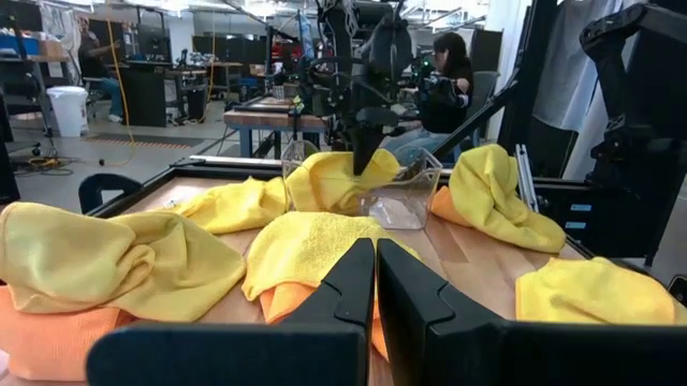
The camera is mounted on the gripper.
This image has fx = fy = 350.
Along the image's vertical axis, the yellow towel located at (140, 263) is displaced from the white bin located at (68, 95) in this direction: down.
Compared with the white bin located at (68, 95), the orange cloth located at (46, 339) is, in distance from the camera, closer.
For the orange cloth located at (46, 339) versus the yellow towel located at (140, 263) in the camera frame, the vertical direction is down.
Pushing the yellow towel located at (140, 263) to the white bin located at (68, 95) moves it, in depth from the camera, farther
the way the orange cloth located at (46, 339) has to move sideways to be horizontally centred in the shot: right.
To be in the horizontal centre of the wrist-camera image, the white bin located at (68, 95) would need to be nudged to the right.
